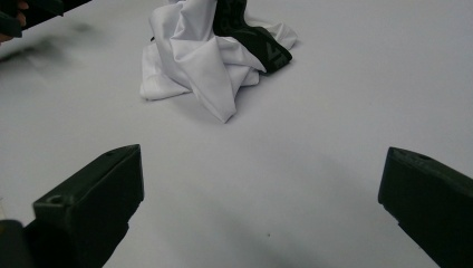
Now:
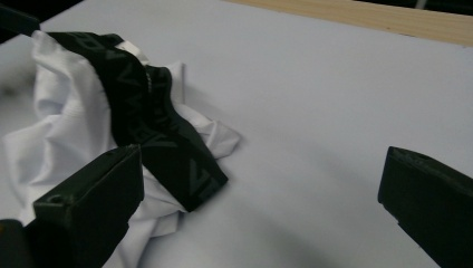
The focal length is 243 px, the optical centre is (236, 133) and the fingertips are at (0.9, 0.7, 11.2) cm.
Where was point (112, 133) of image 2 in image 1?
[213, 23]
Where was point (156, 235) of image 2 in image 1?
[245, 83]
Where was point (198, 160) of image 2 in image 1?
[271, 43]
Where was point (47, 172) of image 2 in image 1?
[180, 32]
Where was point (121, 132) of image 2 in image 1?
[216, 26]
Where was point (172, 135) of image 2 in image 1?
[252, 29]
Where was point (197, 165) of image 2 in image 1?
[271, 45]
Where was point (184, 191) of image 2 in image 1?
[265, 57]
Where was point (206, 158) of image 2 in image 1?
[276, 44]
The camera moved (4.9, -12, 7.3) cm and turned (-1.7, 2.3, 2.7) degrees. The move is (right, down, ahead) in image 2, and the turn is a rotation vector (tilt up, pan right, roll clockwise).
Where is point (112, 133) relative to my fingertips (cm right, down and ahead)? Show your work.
In image 1: (213, 23)
Lens distortion: small
With the camera's turn undone = (213, 23) rotated by (1.7, -2.3, -2.7) degrees = (197, 15)
Shift in y = 15 - 133 = -118 px
Pixels from centre = 15 - 133 = -118 px
Depth = (focal length × move down - pixels from centre × move ahead) / shift = (243 × (-12) - (-118) × 7.3) / (-118) = (-2916 - (-861.4)) / (-118) = -2054.6 / (-118) = 17.4 cm
Right of the camera = (x - centre x) × depth / focal length = (112 - 236) × 17.4 / 243 = -8.9 cm
Down from the camera = (y - centre y) × depth / focal length = (133 - 133) × 17.4 / 243 = 0.0 cm
Offset = (right, down, depth) - fingertips = (-8.9, 0.0, 17.4) - (0.9, 0.7, 11.2) = (-9.8, -0.7, 6.2) cm
If I closed now, would that point be between the fingertips? no
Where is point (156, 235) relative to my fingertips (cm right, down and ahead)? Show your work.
In image 1: (245, 83)
Lens distortion: small
With the camera's turn undone = (245, 83) rotated by (1.7, -2.3, -2.7) degrees = (233, 75)
Shift in y = 75 - 235 = -160 px
Pixels from centre = 75 - 133 = -58 px
Depth = (focal length × move down - pixels from centre × move ahead) / shift = (243 × (-12) - (-58) × 7.3) / (-160) = (-2916 - (-423.4)) / (-160) = -2492.6 / (-160) = 15.6 cm
Right of the camera = (x - centre x) × depth / focal length = (156 - 236) × 15.6 / 243 = -5.1 cm
Down from the camera = (y - centre y) × depth / focal length = (235 - 133) × 15.6 / 243 = 6.5 cm
Offset = (right, down, depth) - fingertips = (-5.1, 6.5, 15.6) - (0.9, 0.7, 11.2) = (-6.0, 5.8, 4.4) cm
If I closed now, would that point be between the fingertips? no
